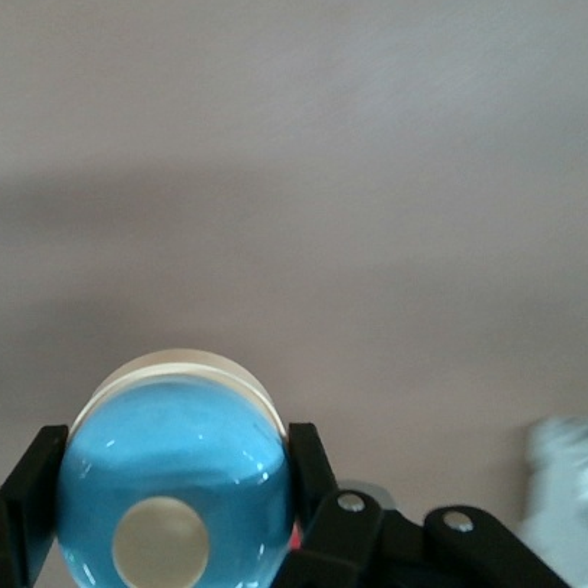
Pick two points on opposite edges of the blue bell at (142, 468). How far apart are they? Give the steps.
Actual span ~ 5.3 cm
Edge pixels: (61, 468), (289, 468)
Apparent span = 289 - 61 = 228 px
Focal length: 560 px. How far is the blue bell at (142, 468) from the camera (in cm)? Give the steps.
Distance = focal length * actual span / apparent span = 560 * 5.3 / 228 = 13.0 cm
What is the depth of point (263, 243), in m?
0.28
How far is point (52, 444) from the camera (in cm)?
14.2
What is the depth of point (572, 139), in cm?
26.5
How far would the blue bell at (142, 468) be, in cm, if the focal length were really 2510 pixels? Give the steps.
Distance = focal length * actual span / apparent span = 2510 * 5.3 / 228 = 58.3 cm
